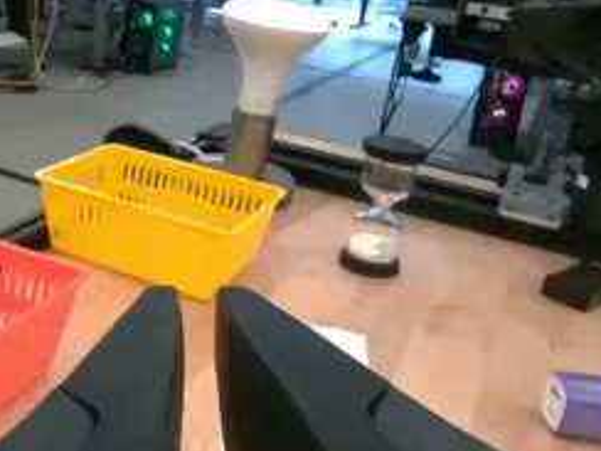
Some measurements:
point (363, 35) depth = 508 cm
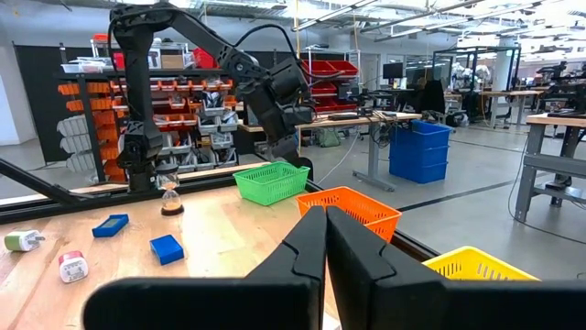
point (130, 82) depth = 62 cm
